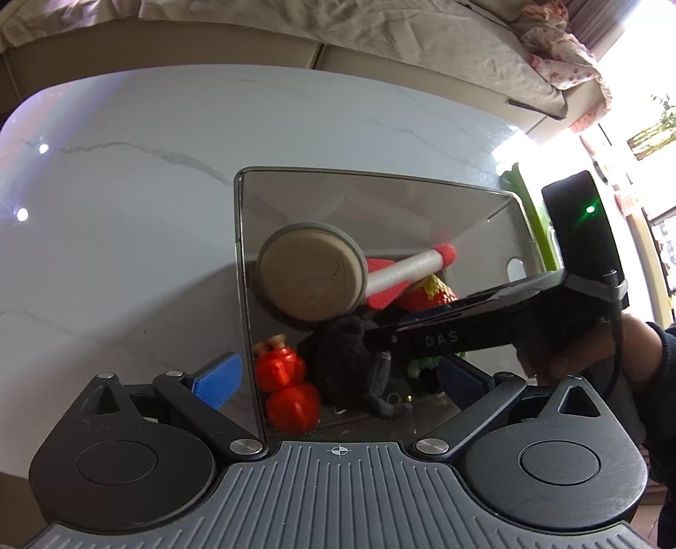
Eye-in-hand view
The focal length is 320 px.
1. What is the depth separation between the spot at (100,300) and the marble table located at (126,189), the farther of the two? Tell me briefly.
Roughly 43 millimetres farther from the camera.
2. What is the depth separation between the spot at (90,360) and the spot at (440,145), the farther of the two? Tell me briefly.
Roughly 270 millimetres farther from the camera.
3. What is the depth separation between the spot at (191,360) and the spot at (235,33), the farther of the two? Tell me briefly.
Roughly 364 millimetres farther from the camera.
